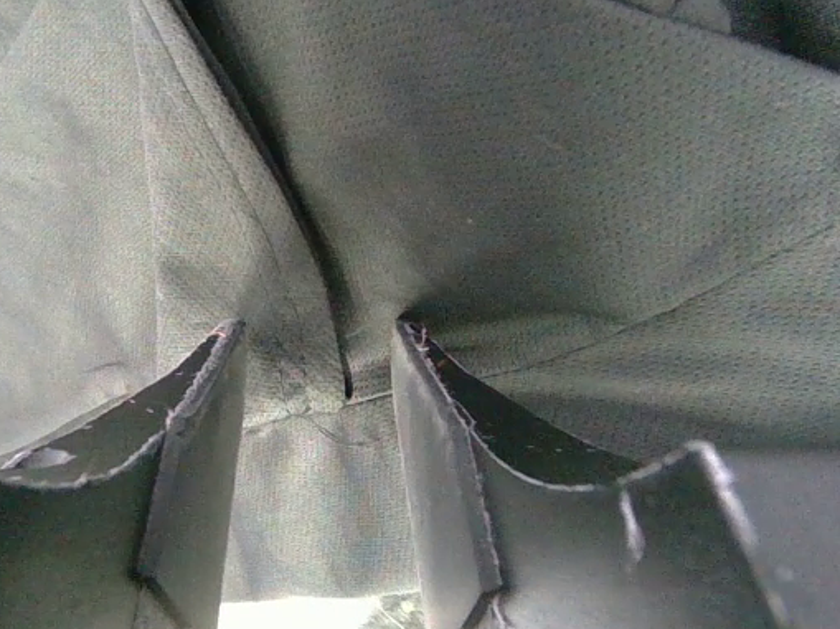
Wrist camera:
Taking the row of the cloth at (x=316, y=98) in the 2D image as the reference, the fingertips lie below it.
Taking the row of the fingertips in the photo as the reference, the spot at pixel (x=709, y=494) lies below it.
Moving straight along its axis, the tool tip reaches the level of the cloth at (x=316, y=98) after 0.022 meters.
